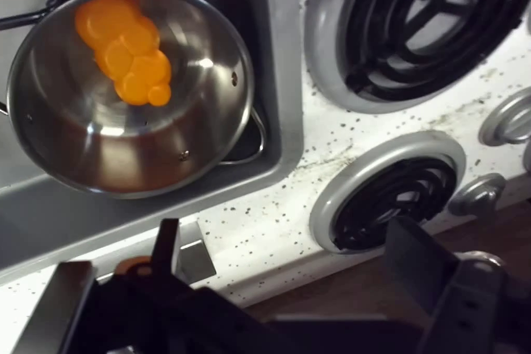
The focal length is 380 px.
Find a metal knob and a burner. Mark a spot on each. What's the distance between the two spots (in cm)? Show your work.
Metal knob: pixel (476, 198), depth ~ 34.4 cm
Burner: pixel (399, 181), depth ~ 29.1 cm
Offset across the image ~ 9.5 cm
Depth offset = 34.4 - 29.1 = 5.3 cm
Total distance = sqrt(offset across the image**2 + depth offset**2) = sqrt(9.5**2 + 5.3**2) = 10.9 cm
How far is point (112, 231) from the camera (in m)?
0.263
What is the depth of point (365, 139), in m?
0.269
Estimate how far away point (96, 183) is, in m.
0.237
